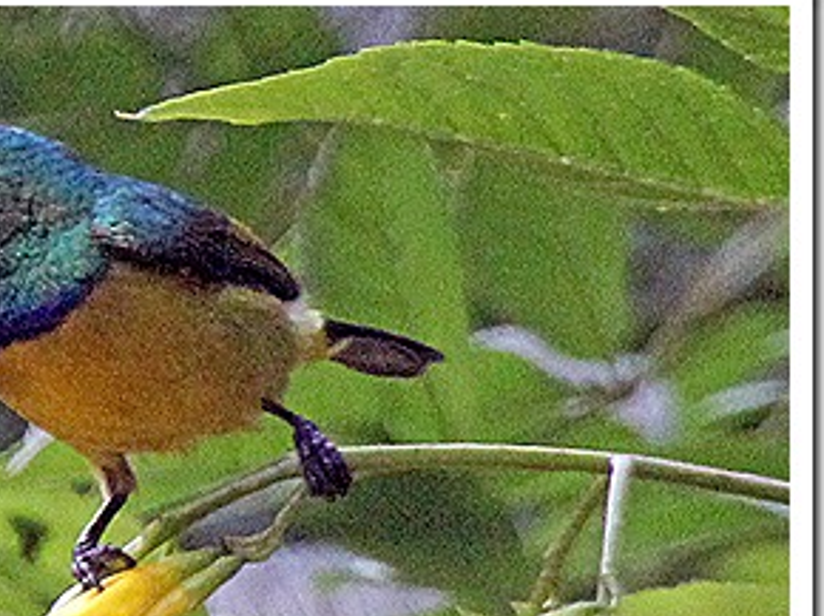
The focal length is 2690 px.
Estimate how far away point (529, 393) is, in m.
0.391
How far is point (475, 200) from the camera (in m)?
0.395
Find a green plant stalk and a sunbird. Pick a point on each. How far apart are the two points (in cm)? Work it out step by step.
Green plant stalk: at (458, 461), depth ≈ 36.4 cm
Sunbird: at (103, 305), depth ≈ 35.2 cm
Offset in the image plane ≈ 5.2 cm
Depth offset = 36.4 - 35.2 = 1.2 cm
Total distance = sqrt(offset in the image plane^2 + depth offset^2) = sqrt(5.2^2 + 1.2^2) = 5.3 cm
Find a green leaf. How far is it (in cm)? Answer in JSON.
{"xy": [532, 117], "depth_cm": 34.3}
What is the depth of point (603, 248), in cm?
39.6
